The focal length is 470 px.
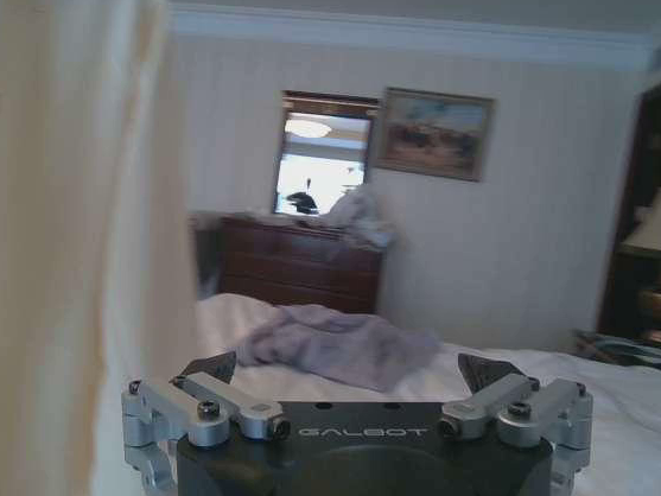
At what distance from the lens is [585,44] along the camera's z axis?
3.279 metres

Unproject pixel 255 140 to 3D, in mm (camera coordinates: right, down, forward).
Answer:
(-591, -848, 3679)

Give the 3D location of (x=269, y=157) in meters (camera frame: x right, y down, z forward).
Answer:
(-0.477, -0.714, 3.667)

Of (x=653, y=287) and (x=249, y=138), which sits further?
(x=249, y=138)

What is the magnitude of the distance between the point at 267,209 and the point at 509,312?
1989 millimetres

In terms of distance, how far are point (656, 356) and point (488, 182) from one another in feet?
5.930

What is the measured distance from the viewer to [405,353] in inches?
52.10

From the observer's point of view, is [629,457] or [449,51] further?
[449,51]

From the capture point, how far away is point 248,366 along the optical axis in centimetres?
108.4

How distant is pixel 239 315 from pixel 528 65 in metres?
2.925

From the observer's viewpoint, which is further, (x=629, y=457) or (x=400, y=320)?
(x=400, y=320)

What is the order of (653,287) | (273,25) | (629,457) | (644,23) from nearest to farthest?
(629,457) → (653,287) → (644,23) → (273,25)

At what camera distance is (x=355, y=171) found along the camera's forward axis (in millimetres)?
3537

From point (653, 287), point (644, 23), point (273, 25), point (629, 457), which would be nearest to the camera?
point (629, 457)

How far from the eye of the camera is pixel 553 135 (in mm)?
3338

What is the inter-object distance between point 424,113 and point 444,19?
66.3 cm

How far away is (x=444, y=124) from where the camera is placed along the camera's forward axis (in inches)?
135.76

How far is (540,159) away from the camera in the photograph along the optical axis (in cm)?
335.8

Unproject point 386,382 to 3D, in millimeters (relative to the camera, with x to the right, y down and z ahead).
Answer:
(131, 317, 1093)

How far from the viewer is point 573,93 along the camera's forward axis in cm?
330.4

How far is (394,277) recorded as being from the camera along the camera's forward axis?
11.723ft

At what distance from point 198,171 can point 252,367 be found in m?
2.952

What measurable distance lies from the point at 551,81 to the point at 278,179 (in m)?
2.101
